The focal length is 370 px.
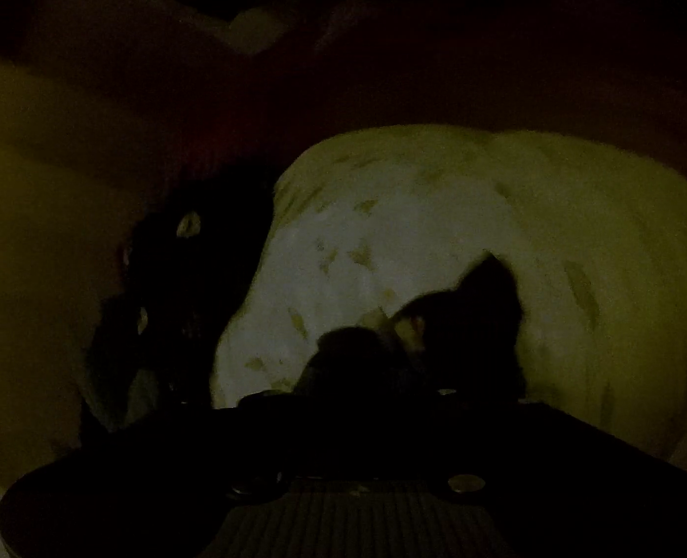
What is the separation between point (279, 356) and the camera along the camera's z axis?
39.6 centimetres

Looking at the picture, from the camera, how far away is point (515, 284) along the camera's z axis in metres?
0.258

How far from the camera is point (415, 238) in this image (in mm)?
332

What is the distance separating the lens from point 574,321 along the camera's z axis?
0.222 metres

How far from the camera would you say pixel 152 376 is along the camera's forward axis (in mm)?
508

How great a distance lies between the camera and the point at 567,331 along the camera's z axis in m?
0.224

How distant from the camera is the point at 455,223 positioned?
0.310 metres

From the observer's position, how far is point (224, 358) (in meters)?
0.468
